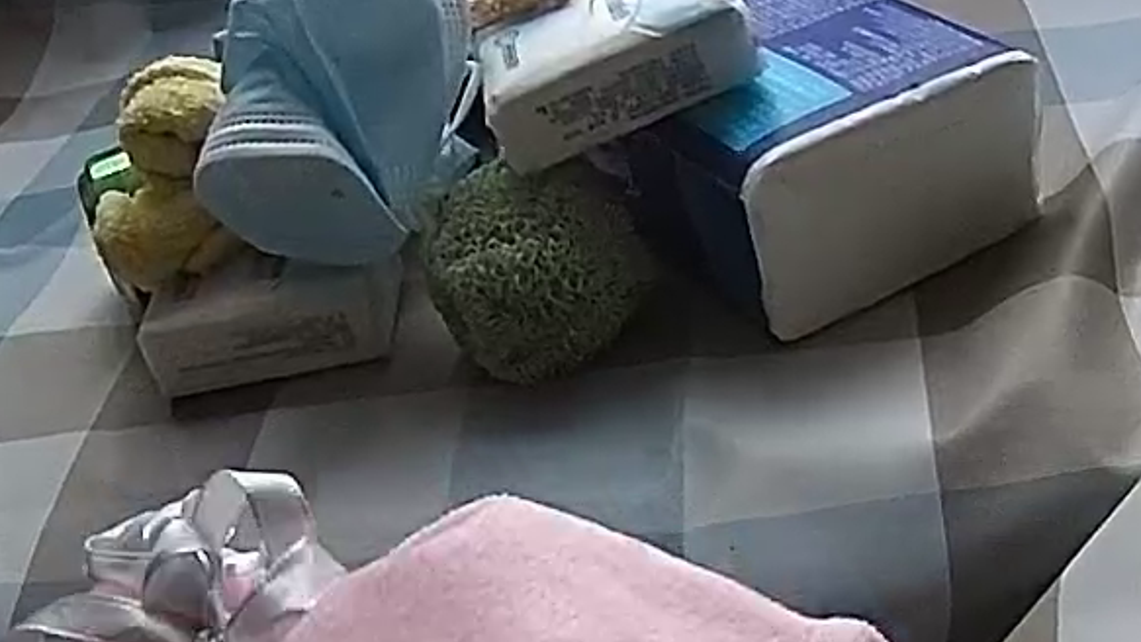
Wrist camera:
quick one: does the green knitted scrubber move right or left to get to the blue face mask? left
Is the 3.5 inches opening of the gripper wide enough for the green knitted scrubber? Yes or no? Yes
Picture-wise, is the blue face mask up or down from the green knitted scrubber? up
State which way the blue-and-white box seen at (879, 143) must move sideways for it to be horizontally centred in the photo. left
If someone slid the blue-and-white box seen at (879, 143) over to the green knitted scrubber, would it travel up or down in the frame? down
